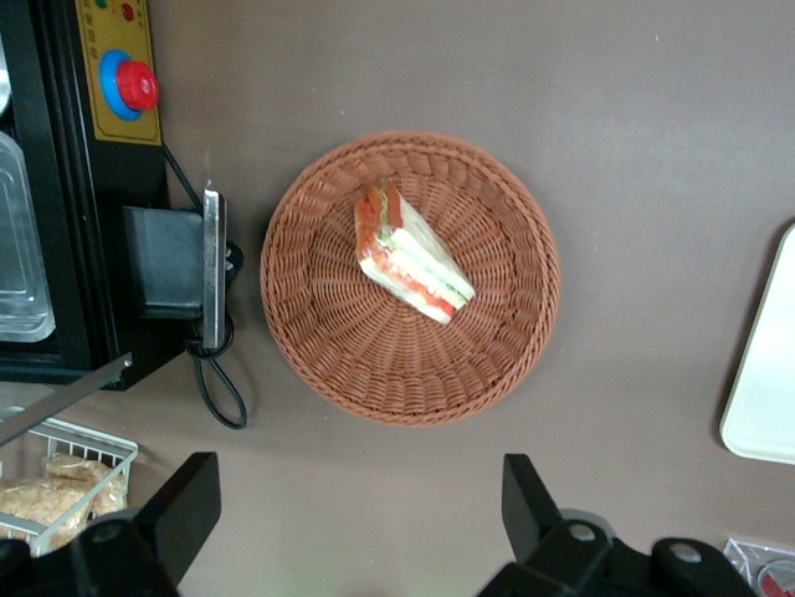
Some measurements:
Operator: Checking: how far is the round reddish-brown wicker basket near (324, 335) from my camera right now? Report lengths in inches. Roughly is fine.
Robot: 21 inches.
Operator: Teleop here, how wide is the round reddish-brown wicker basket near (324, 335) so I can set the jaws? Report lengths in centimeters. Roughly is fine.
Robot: 29 centimeters.
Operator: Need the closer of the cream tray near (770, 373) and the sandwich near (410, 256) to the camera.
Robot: The sandwich.
